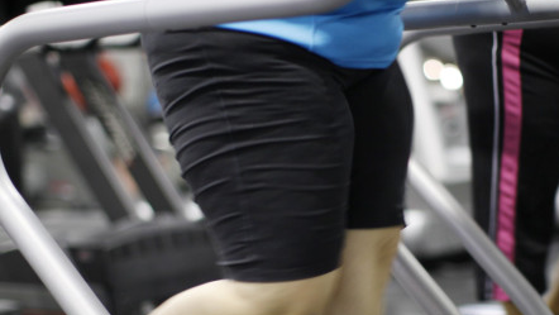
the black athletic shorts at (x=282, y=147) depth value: 2.46 metres.
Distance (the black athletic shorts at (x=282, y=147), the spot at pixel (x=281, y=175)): 0.04 metres.
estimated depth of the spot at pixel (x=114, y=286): 4.80 metres.
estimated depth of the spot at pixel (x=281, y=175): 2.46 metres.
